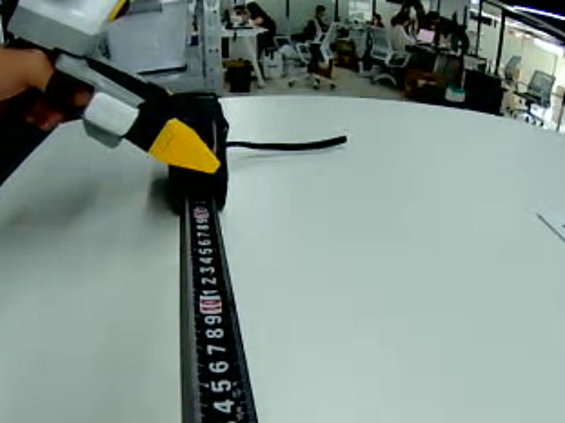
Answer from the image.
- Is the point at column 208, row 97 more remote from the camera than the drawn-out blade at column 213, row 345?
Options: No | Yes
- Yes
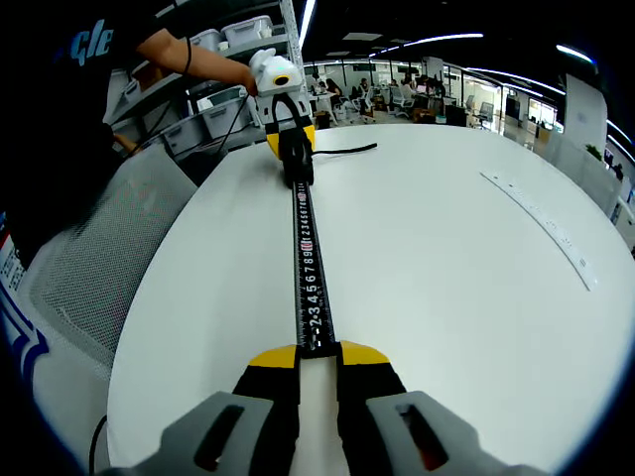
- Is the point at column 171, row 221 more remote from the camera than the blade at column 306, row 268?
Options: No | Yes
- Yes
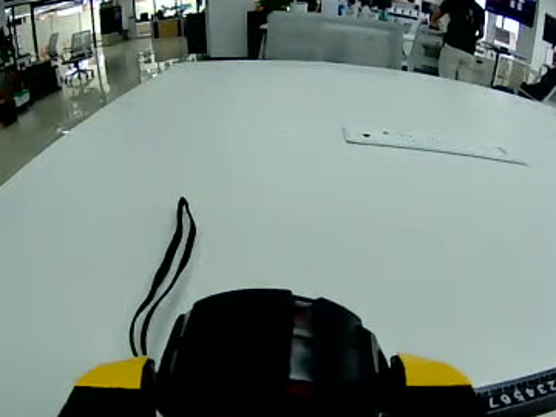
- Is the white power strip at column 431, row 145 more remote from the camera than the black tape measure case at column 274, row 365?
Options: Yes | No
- Yes
